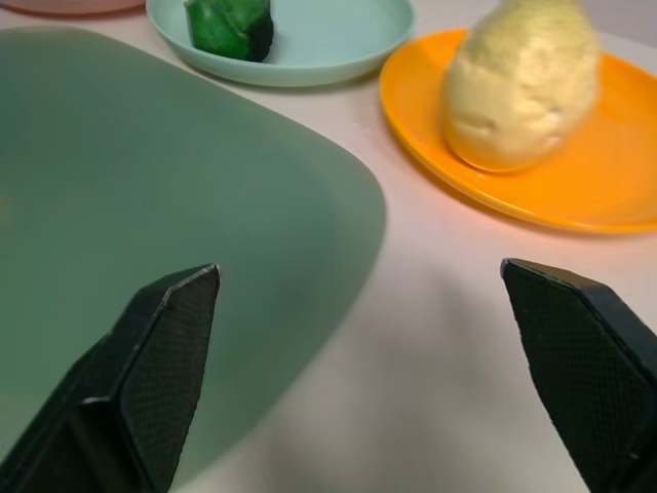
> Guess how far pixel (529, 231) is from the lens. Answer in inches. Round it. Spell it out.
eight inches
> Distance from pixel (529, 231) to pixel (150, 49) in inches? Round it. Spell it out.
eleven inches
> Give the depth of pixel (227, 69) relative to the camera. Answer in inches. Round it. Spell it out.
ten inches
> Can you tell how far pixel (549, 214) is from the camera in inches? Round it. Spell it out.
eight inches
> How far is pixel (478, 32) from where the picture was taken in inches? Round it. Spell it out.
seven inches
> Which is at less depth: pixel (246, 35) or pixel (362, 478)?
pixel (362, 478)
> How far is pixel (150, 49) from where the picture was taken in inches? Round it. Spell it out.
eleven inches
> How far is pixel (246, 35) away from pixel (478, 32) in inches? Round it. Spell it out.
six inches
